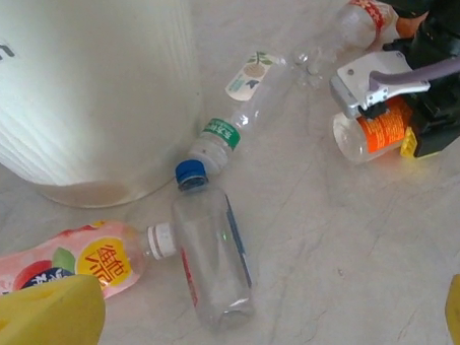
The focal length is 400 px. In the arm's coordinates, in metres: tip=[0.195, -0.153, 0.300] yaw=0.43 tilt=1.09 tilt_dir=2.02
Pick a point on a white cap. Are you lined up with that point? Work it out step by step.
White cap: pixel (160, 239)
Where the gripper would land if lowered vertically: below the picture
Gap right in the picture ≈ -0.104 m
Gap up in the picture ≈ 0.116 m
Picture right, in the arm's axes = (cos(yaw), sin(yaw)) = (cos(0.43), sin(0.43)) = (0.909, 0.417)
Picture up, in the arm's axes = (-sin(yaw), cos(yaw)) = (-0.417, 0.909)
Move = gap right × picture right + gap up × picture up = -0.104 × (0.909, 0.417) + 0.116 × (-0.417, 0.909) = (-0.143, 0.062) m
Goal = tip + move = (0.195, -0.153) + (-0.143, 0.062) = (0.052, -0.091) m
Distance to move = √((-0.143)² + 0.062²) = 0.156 m
Lined up (within 0.02 m)? 0.156 ≥ 0.02, so no
